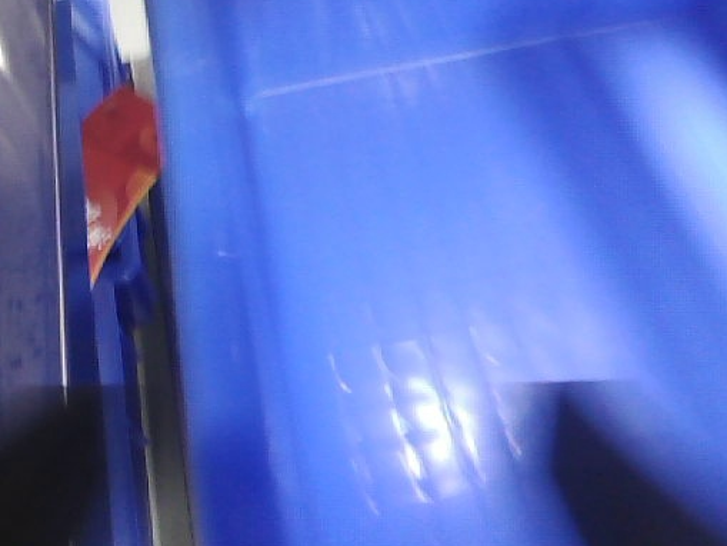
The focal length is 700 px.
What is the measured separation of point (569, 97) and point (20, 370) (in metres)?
0.304

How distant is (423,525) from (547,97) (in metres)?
0.228

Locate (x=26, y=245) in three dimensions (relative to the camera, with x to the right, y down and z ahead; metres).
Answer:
(-0.162, -0.013, 0.331)

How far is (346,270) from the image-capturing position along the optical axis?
0.334 metres

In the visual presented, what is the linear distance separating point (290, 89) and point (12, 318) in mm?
182

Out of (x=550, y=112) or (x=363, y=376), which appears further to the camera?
(x=550, y=112)

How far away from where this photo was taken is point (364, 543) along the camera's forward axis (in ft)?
0.934

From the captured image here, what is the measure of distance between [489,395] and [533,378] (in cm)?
2.1

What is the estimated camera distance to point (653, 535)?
0.311 feet

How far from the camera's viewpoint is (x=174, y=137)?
18.8 cm

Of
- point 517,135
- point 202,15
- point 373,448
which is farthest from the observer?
point 517,135

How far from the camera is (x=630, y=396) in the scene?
12.43 inches

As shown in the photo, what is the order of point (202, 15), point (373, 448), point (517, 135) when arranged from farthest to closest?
point (517, 135) > point (373, 448) > point (202, 15)

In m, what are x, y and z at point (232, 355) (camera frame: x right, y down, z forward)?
(-0.031, 0.019, 0.166)

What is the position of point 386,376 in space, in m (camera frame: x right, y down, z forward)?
(0.010, 0.045, 0.312)

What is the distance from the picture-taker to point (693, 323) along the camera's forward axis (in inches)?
13.08

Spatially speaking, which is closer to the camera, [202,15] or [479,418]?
[202,15]

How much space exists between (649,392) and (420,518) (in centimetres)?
11.3

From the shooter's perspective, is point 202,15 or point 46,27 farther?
point 46,27

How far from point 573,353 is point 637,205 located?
0.292 feet

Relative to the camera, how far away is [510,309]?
12.96 inches

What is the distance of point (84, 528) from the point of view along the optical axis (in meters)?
0.112

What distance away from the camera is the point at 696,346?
1.074 feet
